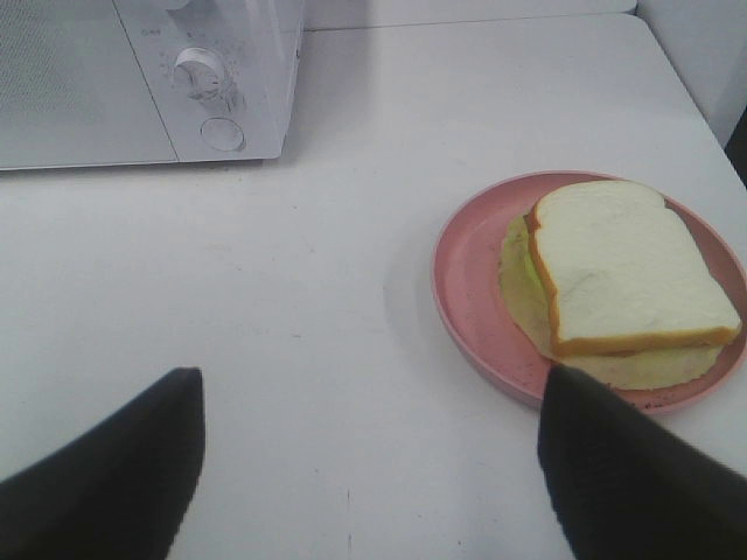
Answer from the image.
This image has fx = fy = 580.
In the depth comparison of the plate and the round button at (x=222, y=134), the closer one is the plate.
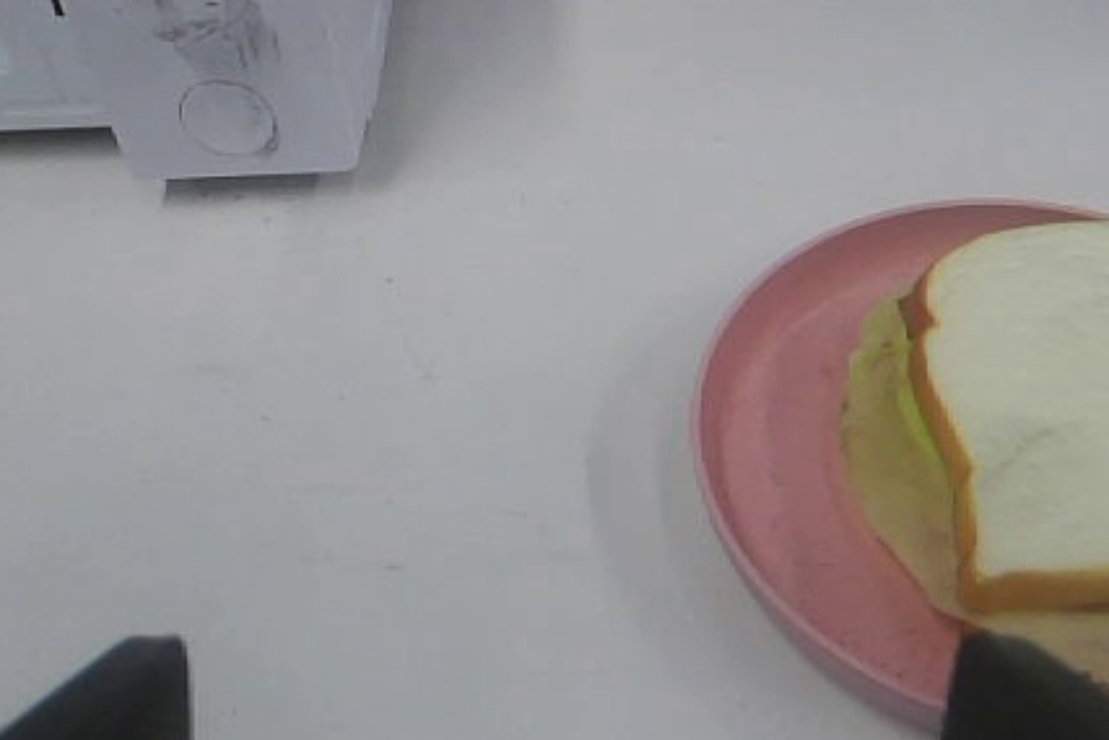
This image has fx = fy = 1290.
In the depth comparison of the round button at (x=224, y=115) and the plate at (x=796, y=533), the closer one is the plate.
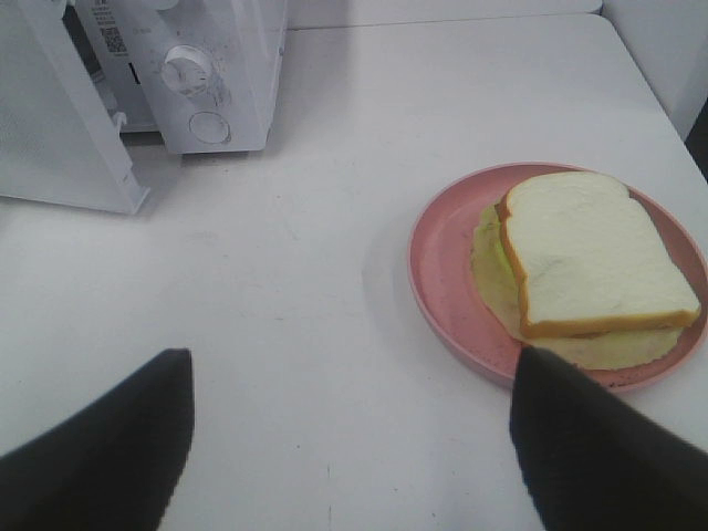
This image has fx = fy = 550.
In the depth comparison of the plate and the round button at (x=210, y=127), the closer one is the plate.
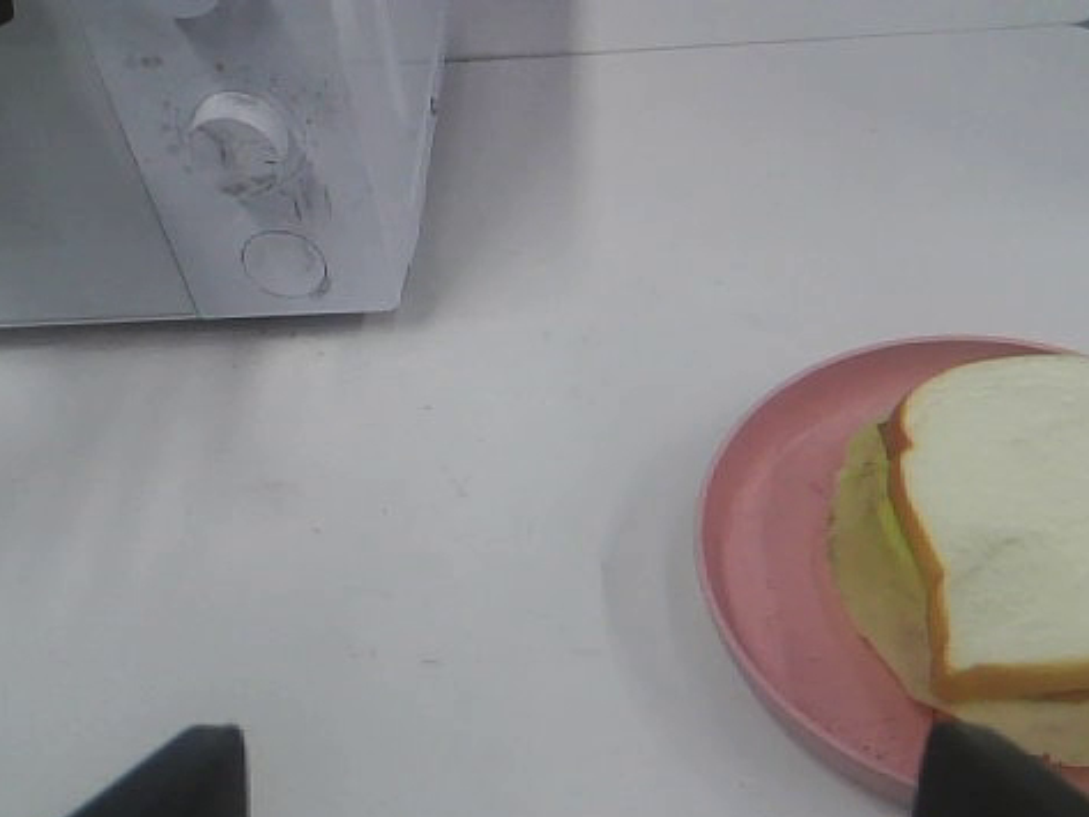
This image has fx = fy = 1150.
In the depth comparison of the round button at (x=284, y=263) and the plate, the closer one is the plate.
